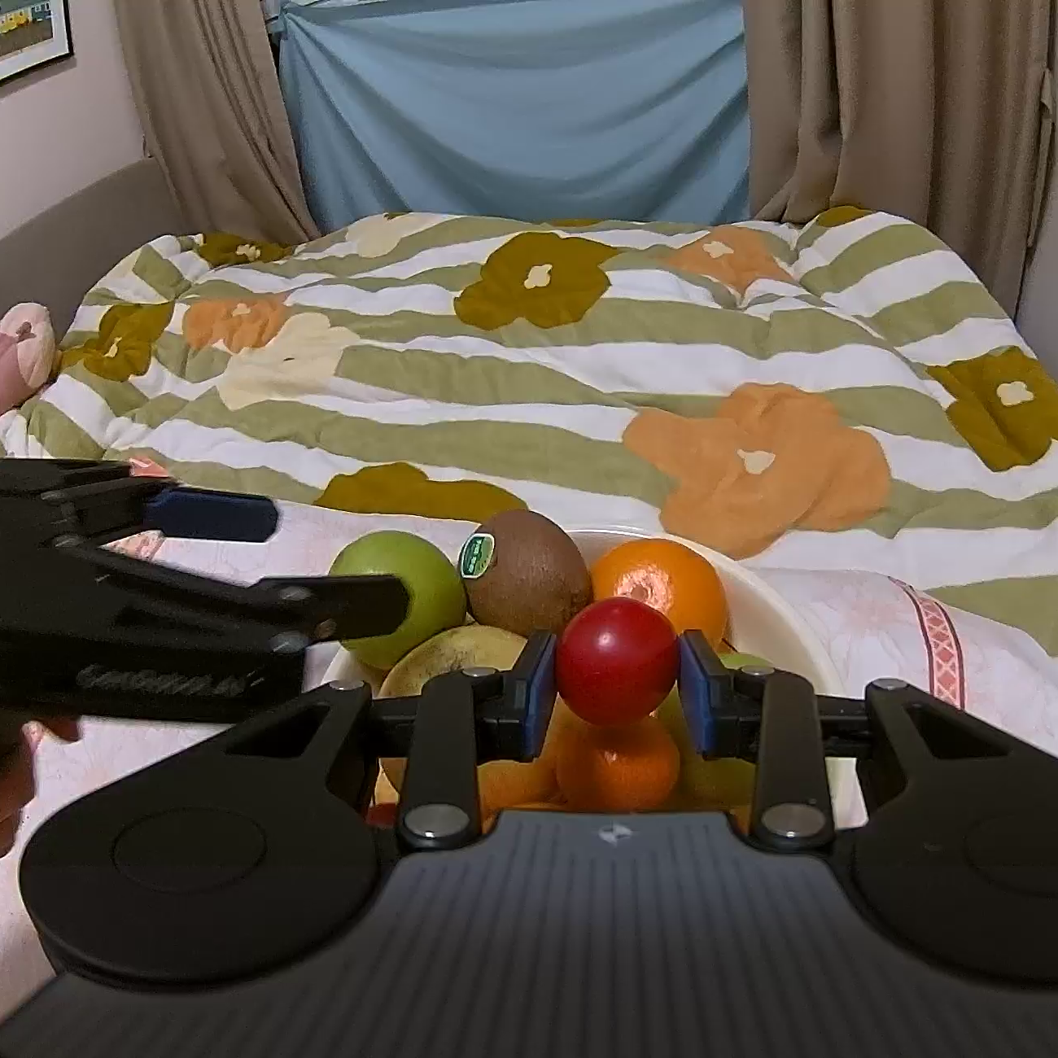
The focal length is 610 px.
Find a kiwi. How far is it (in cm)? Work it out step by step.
Position in the image: (524, 574)
Edges: (466, 588), (584, 559)
Apparent span = √((584 - 466)² + (588 - 559)²) = 122 px
Physical span ≈ 4.5 cm
Depth = focal length × physical span / apparent span = 610 × 4.5 / 122 = 22.5 cm
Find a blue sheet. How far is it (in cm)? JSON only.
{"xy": [488, 108], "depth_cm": 118.4}
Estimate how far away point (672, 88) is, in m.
1.107
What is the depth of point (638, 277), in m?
0.797
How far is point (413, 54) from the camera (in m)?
1.090
